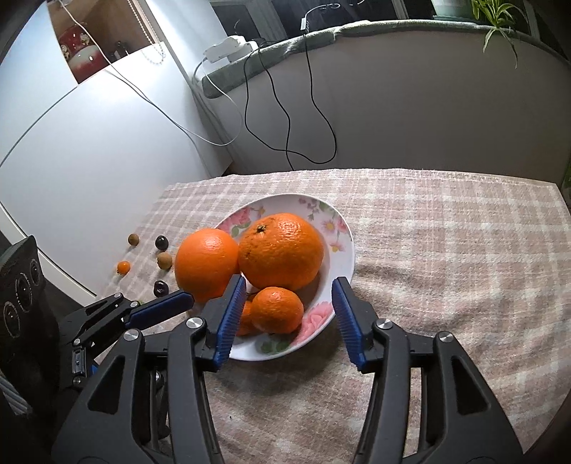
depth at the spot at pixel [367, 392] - 11.8cm
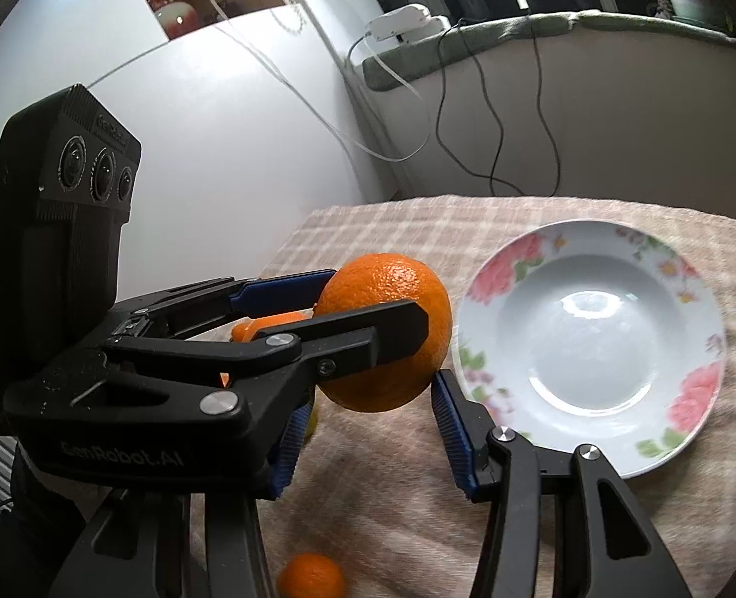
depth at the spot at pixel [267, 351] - 6.7cm
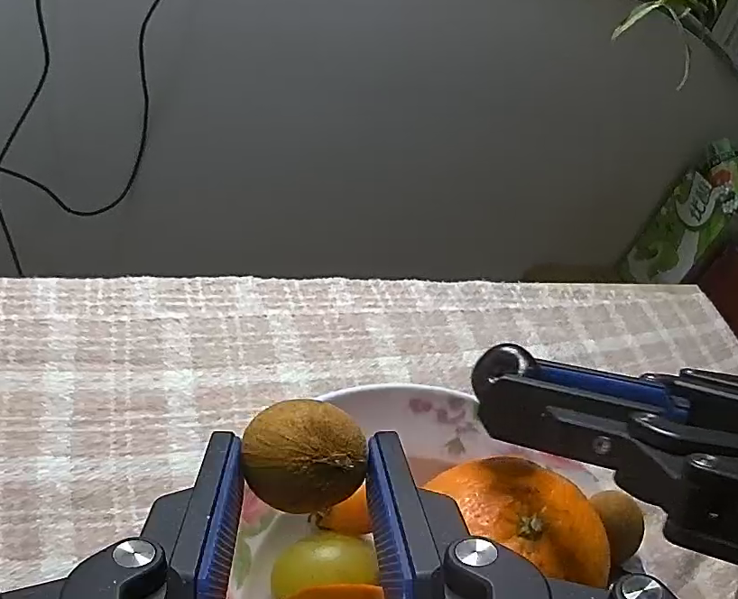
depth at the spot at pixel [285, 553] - 15.7cm
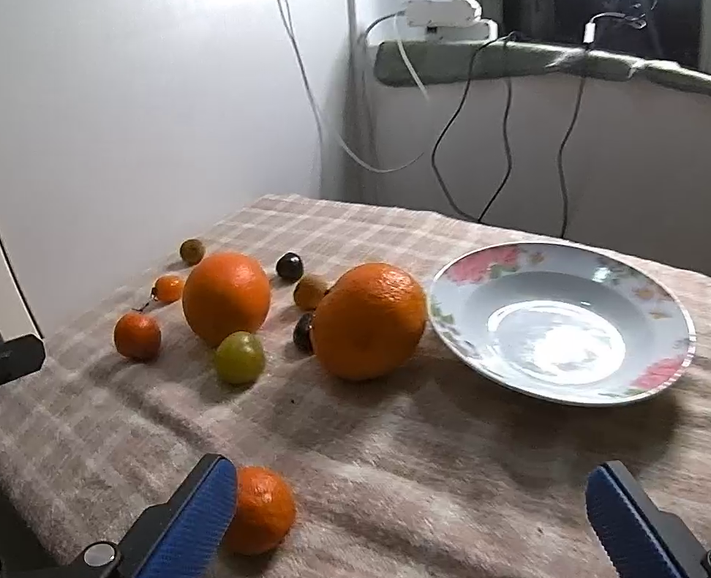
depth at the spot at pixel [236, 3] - 49.6cm
